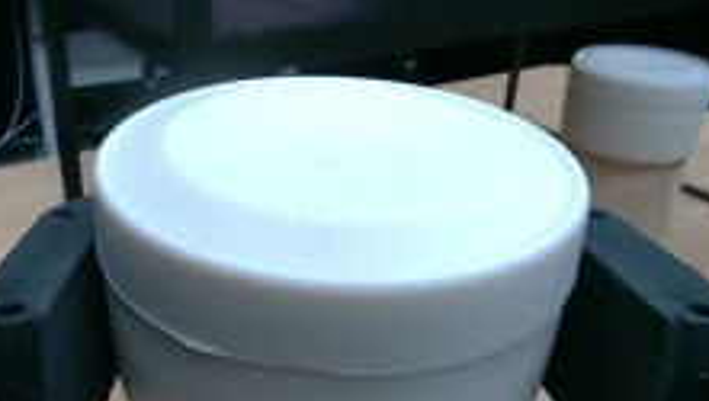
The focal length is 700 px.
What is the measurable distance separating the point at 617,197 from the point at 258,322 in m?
0.30

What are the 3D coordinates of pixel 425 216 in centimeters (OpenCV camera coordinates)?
(0.6, 0.2, 6.9)

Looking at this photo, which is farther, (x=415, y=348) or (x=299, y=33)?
(x=299, y=33)

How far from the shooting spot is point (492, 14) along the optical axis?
0.30m

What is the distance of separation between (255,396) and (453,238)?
0.93 inches

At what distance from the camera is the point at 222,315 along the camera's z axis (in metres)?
0.06

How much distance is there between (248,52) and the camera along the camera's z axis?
232 millimetres

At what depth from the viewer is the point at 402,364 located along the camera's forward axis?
63mm

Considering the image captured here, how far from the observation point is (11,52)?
189.4 cm

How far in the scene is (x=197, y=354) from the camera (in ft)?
0.21

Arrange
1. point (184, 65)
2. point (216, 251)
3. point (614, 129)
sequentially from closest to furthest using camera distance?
1. point (216, 251)
2. point (184, 65)
3. point (614, 129)

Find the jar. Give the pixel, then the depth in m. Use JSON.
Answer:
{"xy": [341, 299], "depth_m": 0.060}

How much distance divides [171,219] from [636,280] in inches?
1.94

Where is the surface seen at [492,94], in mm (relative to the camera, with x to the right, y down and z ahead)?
(133, -105, 718)

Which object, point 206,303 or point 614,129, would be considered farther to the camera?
point 614,129

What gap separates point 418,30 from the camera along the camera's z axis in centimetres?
27.8

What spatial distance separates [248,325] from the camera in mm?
61

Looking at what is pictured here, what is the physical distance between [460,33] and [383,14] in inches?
1.48
